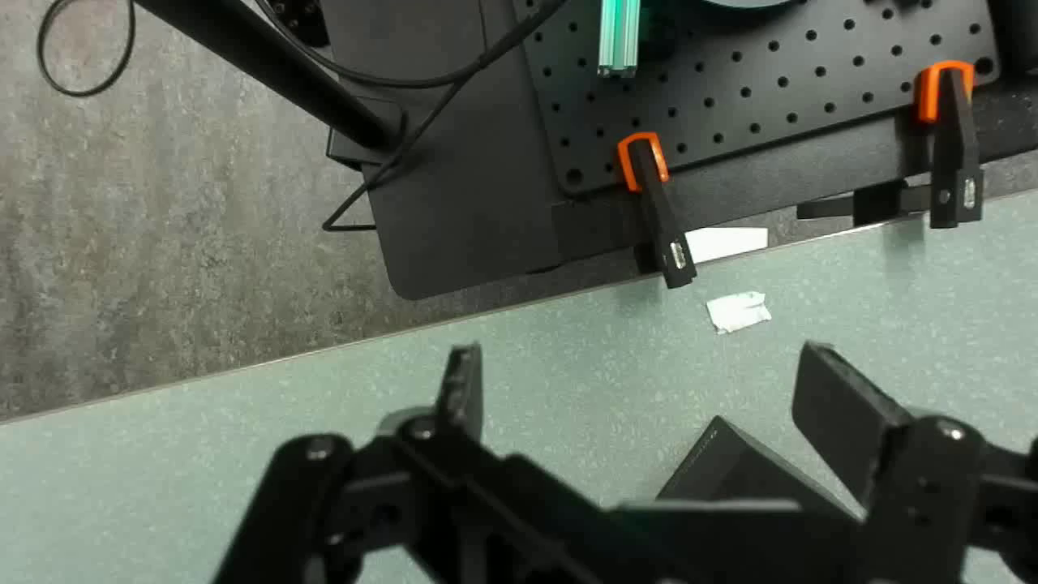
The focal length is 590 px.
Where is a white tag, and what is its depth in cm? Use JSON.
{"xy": [741, 316], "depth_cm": 44.7}
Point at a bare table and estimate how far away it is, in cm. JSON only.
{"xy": [196, 488], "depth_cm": 49.9}
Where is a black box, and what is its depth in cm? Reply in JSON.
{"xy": [698, 462], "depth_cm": 42.6}
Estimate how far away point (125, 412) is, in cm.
50.8
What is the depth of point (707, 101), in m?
0.443
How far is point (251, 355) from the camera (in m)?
1.510
